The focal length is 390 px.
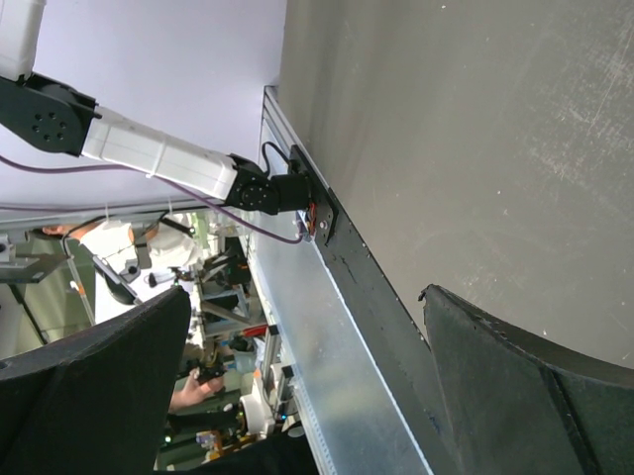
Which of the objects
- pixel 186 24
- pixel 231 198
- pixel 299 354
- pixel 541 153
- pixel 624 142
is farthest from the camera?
pixel 299 354

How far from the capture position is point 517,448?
0.083 meters

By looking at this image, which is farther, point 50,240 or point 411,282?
point 50,240

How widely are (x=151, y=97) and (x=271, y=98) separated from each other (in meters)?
0.241

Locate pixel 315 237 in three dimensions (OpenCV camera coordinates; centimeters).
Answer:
(-0.2, -0.7, 67.9)

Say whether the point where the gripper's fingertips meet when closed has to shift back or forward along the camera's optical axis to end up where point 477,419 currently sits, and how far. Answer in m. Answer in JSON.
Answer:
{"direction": "back", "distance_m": 0.047}

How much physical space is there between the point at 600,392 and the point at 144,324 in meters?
0.103

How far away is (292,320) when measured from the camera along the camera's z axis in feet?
2.948

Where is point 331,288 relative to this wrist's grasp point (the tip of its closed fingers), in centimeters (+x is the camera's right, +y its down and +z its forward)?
(2.8, 5.9, 49.9)

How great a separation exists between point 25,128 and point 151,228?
24.38 inches

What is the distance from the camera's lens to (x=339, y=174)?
564mm

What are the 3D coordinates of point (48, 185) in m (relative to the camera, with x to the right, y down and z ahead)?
(-0.586, -0.121, 0.836)

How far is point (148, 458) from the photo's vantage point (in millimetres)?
109

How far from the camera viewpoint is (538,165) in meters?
0.269

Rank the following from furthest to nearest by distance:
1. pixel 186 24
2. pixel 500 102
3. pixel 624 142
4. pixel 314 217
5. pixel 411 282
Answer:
pixel 186 24, pixel 314 217, pixel 411 282, pixel 500 102, pixel 624 142

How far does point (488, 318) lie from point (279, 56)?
810 millimetres

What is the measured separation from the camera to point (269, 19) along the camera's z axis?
740mm

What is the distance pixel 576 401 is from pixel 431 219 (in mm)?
331

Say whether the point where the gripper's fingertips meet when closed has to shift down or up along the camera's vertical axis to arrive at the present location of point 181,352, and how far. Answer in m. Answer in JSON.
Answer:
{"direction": "down", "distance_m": 0.020}

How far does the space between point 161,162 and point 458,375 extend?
493mm

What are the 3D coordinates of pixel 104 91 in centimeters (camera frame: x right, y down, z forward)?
(-40.5, -28.5, 73.3)

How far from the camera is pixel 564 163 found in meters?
0.251

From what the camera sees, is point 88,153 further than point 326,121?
No

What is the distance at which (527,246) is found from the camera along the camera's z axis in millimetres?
286

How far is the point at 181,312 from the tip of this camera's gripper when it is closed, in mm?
46

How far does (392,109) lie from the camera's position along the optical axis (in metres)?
0.419

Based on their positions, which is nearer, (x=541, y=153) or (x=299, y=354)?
(x=541, y=153)
